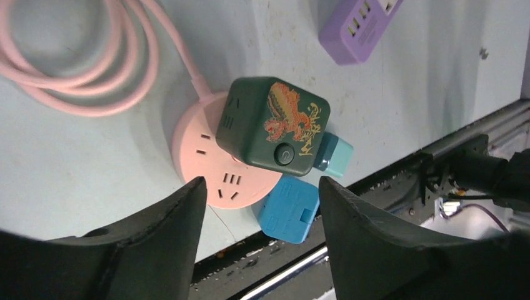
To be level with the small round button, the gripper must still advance three centimetres.
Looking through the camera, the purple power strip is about twenty-six centimetres away.
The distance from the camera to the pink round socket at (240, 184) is twenty-three centimetres.
